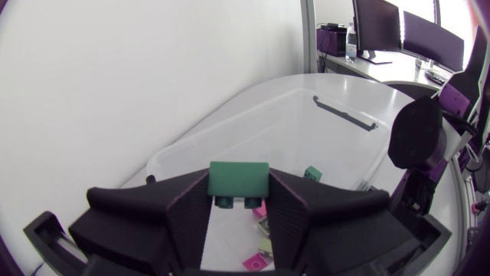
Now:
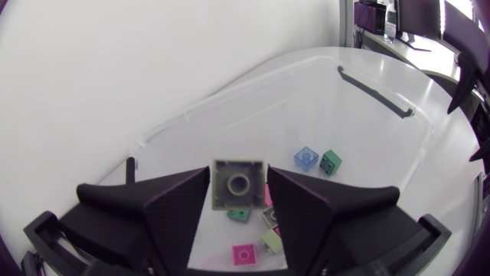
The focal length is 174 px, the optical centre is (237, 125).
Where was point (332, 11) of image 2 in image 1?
[296, 39]
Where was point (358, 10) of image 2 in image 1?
[320, 36]
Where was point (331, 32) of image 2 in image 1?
[296, 59]
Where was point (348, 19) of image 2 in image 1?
[311, 46]
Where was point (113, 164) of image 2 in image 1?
hidden
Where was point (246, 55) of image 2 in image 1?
[221, 87]
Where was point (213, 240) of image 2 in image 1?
[217, 254]
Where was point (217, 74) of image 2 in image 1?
[196, 106]
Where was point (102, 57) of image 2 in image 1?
[92, 86]
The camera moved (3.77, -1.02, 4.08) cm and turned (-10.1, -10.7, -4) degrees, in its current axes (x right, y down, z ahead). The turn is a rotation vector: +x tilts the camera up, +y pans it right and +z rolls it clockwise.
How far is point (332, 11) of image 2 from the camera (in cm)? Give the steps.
Same point in image 1: (296, 39)
Lens distortion: too large to triangulate
Estimated depth ≈ 93.4 cm
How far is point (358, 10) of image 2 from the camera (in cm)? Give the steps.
Same point in image 1: (320, 36)
Lens distortion: too large to triangulate
Estimated depth ≈ 80.1 cm
